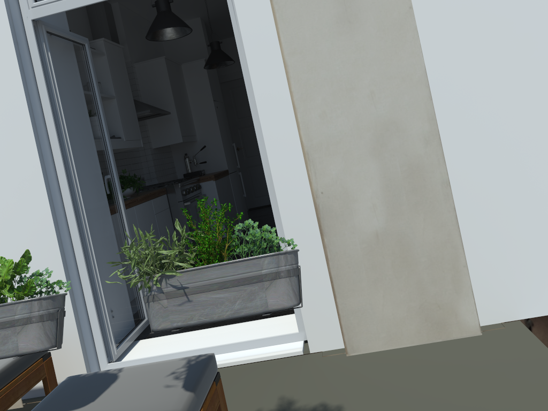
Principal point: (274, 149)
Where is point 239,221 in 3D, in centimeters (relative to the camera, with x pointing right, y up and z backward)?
(-46, -95, -623)

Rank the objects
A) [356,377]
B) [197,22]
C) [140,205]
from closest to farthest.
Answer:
[356,377], [140,205], [197,22]

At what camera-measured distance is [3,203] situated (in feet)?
8.39

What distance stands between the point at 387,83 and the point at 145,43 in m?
4.67

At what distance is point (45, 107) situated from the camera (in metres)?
2.63

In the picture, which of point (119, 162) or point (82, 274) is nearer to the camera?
point (82, 274)

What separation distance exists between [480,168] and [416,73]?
1.84ft

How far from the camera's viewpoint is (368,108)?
87.6 inches

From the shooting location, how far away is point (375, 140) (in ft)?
7.31

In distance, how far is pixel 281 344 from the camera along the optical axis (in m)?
2.52

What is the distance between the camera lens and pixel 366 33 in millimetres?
2216

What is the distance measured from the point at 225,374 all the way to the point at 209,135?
413 centimetres

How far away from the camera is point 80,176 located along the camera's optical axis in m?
10.0

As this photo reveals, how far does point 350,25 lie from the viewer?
2221mm

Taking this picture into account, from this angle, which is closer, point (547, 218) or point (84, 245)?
point (547, 218)

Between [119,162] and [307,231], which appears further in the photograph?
[119,162]

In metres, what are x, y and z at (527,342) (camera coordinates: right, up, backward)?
(1.11, -0.84, -2.05)

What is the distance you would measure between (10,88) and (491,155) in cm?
249

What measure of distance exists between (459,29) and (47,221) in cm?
233

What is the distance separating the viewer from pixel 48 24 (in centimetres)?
278

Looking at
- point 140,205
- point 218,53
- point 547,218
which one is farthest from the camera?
point 218,53

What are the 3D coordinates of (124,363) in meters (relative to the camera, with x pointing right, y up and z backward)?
(-0.84, -1.20, -2.64)

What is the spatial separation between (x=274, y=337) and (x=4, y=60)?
208 cm
